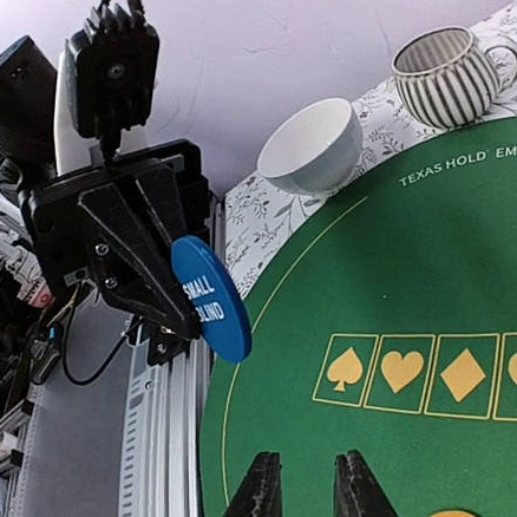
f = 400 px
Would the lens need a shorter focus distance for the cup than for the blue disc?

No.

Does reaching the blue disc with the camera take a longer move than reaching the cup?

No.

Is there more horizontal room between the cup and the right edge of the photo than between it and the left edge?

No.

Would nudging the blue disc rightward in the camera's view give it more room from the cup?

No.

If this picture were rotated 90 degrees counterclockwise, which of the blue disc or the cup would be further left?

The cup.

